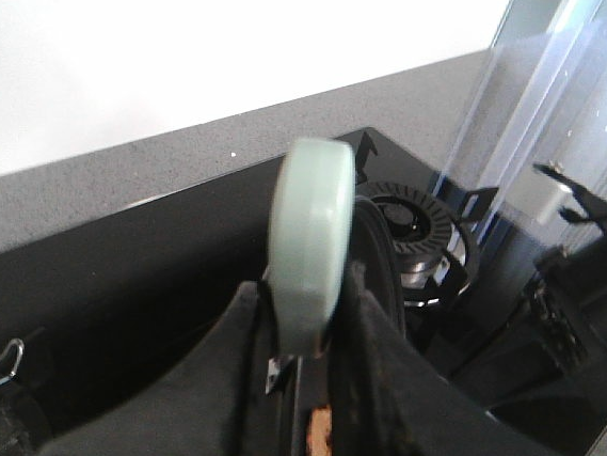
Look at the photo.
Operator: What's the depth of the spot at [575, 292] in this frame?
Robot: The depth is 28.2 centimetres.
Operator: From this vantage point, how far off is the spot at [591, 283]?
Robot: Estimated at 28.0 centimetres.
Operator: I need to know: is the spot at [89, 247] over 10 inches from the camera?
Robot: Yes.
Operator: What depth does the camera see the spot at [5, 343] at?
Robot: The camera is 38.2 centimetres from the spot at [5, 343].
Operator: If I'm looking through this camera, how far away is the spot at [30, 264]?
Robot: Looks like 44.1 centimetres.
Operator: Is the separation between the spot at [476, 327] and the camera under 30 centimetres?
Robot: No.
